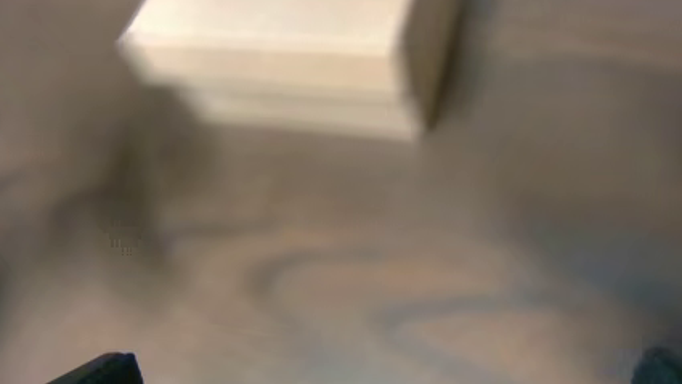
Is pixel (x=336, y=138) further back in the scene than pixel (x=519, y=352)?
yes

Check: pixel (x=426, y=180) nearer than 200 millimetres to camera?
no

Now find how far pixel (x=345, y=169) is from pixel (x=426, y=317). Roughly is fine.
127 millimetres

If you stretched a string from pixel (x=336, y=138) straight to pixel (x=426, y=180), how long would it be? Roughly is fine.
82 millimetres

For this image, determine the depth of pixel (x=332, y=328). Roughly is fine.
343 millimetres

For this image, is the camera closer to pixel (x=345, y=169) or not, when compared with pixel (x=426, y=317)?
no

